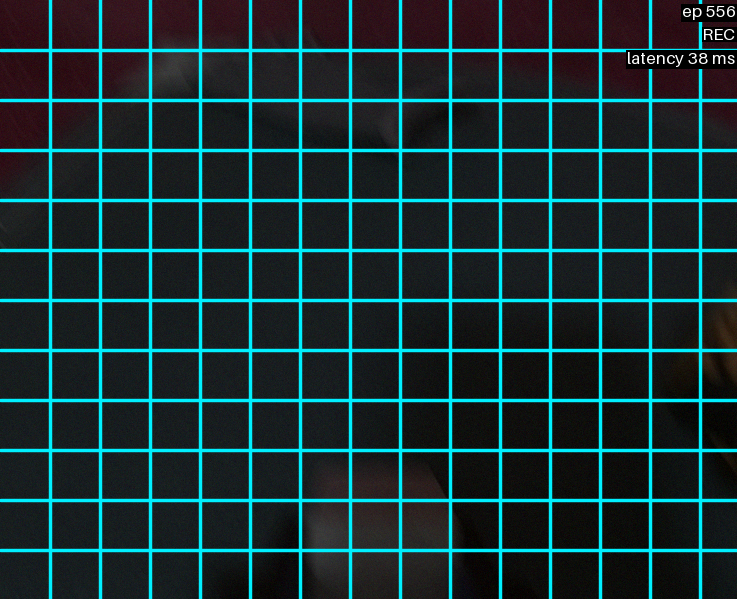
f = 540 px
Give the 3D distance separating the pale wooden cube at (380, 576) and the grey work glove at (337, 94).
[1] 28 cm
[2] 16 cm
1
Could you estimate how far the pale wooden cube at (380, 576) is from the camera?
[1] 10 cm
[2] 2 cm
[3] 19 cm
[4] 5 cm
1
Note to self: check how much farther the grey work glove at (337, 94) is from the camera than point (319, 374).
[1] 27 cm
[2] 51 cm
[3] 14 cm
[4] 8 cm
3
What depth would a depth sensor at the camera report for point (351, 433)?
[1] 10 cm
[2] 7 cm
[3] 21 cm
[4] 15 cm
4
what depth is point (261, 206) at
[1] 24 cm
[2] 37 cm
1
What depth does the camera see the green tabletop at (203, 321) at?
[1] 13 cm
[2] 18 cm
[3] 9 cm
2
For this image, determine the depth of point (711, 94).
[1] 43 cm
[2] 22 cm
1
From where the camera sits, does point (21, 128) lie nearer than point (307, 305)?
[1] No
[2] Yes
1
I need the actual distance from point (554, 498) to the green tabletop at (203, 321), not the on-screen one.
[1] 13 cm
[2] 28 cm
1
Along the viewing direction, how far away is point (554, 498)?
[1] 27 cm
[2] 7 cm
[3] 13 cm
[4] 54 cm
3
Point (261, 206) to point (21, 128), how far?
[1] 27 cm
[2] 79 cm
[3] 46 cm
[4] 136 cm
3
